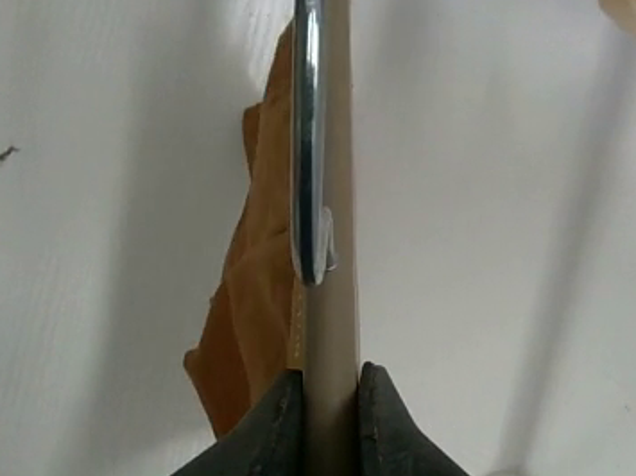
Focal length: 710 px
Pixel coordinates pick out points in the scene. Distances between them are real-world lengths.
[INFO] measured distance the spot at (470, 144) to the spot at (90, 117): 22.1 centimeters
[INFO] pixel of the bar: (332, 303)
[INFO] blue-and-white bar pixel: not in the image
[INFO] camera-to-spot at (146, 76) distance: 39.3 centimeters
